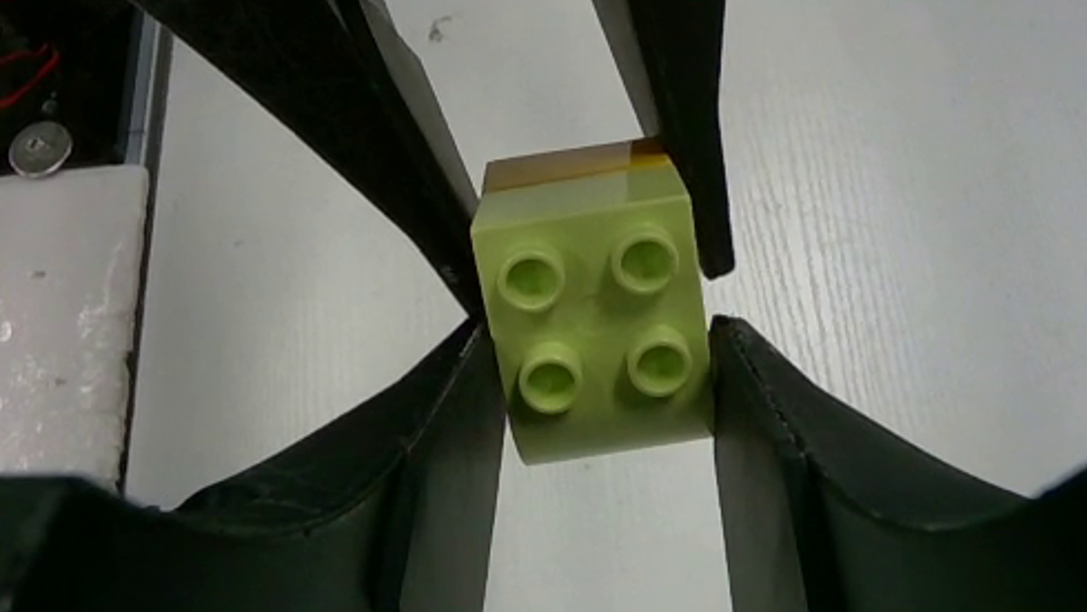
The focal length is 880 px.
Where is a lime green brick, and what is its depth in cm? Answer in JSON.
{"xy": [586, 260], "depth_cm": 12.5}
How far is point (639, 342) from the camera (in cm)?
12.6
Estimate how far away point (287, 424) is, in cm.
37.4
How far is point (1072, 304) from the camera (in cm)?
39.6
